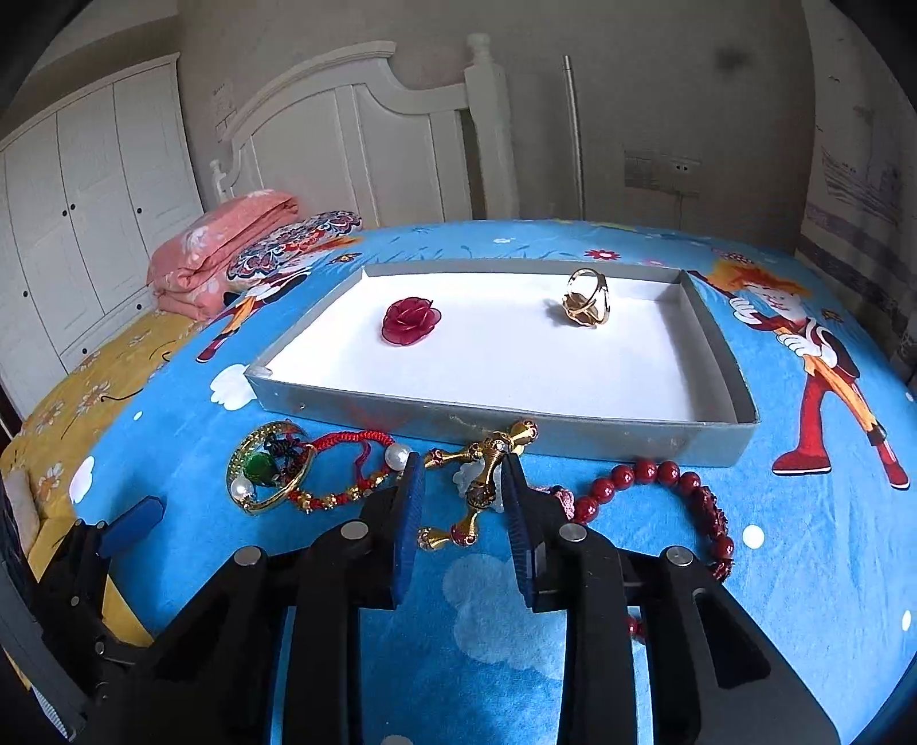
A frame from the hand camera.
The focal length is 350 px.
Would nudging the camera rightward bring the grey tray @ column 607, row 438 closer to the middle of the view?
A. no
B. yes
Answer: B. yes
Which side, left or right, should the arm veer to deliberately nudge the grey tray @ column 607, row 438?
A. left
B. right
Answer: B. right
